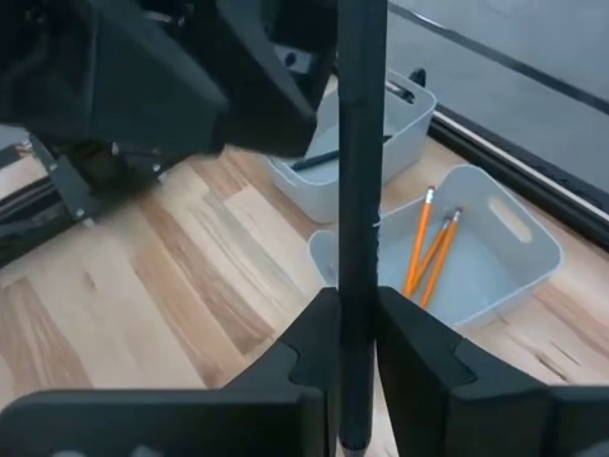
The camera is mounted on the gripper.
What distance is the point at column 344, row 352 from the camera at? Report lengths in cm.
~10.2 cm

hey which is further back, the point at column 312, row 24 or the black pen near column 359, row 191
the point at column 312, row 24

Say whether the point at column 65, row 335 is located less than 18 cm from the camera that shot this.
no

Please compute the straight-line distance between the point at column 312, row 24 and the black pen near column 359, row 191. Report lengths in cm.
~11.1 cm

